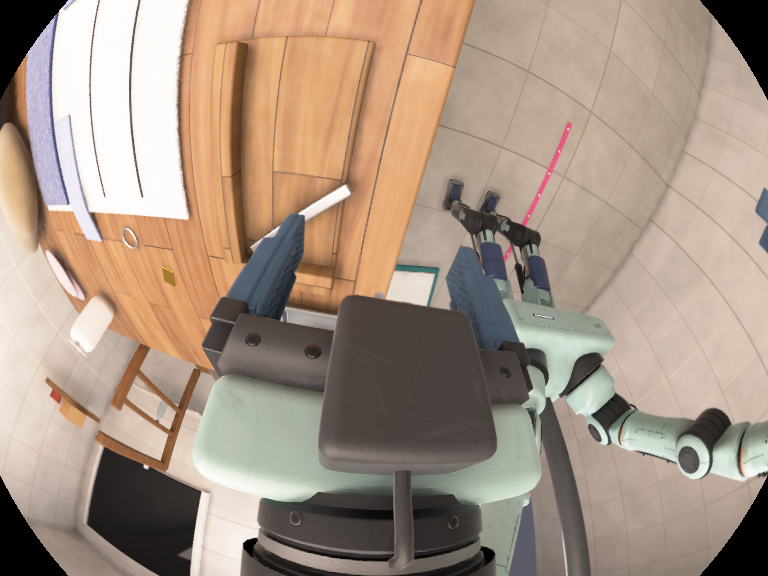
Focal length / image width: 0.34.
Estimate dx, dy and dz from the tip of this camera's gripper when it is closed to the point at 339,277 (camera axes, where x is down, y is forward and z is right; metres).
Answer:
(0.002, 0.386, -0.093)

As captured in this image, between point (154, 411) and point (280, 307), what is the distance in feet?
7.966

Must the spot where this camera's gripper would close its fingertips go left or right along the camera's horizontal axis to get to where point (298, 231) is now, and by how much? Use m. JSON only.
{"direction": "left", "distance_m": 0.044}

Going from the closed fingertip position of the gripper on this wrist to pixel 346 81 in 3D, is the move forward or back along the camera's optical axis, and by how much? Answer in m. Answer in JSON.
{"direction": "forward", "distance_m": 0.123}

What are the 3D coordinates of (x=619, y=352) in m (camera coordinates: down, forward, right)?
(0.461, 1.254, 1.685)

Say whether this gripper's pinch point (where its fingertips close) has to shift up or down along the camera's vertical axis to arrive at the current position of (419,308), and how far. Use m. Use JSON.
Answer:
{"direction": "down", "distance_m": 0.029}

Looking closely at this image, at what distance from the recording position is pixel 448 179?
1.094m

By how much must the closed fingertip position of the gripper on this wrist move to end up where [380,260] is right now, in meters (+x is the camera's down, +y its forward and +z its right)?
(-0.030, 0.353, -0.005)

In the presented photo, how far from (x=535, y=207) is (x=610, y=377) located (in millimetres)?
998

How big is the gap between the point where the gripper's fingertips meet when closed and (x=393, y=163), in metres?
0.282

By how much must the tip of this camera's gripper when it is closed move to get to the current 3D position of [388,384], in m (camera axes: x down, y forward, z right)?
(0.041, -0.114, 0.003)

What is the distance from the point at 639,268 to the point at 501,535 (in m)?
1.972

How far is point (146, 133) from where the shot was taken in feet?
0.924

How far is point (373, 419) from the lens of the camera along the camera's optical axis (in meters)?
0.037

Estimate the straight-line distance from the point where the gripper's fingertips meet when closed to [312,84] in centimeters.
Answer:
31.2

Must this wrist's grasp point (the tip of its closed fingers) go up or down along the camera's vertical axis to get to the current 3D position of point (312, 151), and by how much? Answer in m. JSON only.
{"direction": "up", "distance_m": 0.188}

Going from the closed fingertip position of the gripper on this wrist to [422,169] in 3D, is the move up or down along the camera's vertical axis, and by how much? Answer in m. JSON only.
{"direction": "up", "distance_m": 0.167}

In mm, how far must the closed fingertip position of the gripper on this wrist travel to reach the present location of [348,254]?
354

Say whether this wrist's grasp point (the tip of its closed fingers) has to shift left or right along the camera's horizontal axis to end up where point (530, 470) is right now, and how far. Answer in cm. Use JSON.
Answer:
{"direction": "right", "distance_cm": 4.2}

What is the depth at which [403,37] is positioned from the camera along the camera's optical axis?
23.9cm
